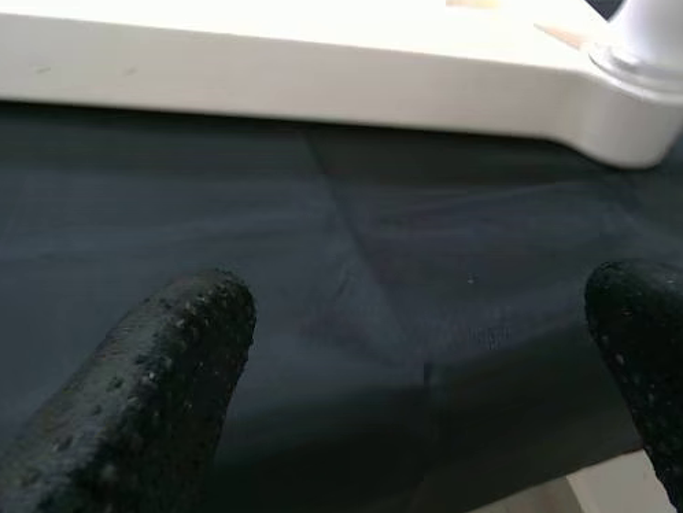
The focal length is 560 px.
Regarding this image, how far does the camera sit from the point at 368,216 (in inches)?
7.71

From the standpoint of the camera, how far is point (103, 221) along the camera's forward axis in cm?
18.1

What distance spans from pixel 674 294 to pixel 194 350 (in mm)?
68

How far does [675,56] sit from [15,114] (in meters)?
0.261

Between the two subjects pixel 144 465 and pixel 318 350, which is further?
pixel 318 350

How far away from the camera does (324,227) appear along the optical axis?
0.190 metres

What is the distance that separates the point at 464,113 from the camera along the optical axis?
0.773 feet

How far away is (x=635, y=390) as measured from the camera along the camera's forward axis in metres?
0.083

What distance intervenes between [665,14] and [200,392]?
9.31 inches

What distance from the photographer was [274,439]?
140mm

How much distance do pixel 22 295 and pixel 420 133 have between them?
0.514ft

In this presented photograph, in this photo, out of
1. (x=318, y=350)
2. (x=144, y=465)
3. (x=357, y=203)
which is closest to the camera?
(x=144, y=465)

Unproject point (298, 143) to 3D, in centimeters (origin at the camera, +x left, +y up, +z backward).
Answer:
(1.6, 4.4, -22.1)

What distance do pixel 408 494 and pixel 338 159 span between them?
0.394ft

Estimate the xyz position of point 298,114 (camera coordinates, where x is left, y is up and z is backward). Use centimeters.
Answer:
(1.7, 5.8, -23.0)

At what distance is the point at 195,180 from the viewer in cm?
19.9

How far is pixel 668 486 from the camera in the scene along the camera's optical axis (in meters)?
0.075

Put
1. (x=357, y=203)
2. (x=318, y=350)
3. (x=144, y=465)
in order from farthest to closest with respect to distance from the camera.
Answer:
1. (x=357, y=203)
2. (x=318, y=350)
3. (x=144, y=465)

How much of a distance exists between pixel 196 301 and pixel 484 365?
0.100 metres

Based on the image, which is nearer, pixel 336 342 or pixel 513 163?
pixel 336 342

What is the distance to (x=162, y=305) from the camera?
7.9 centimetres

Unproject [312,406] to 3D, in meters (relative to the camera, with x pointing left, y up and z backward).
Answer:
(0.007, -0.038, -0.145)

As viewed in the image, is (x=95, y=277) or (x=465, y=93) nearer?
(x=95, y=277)
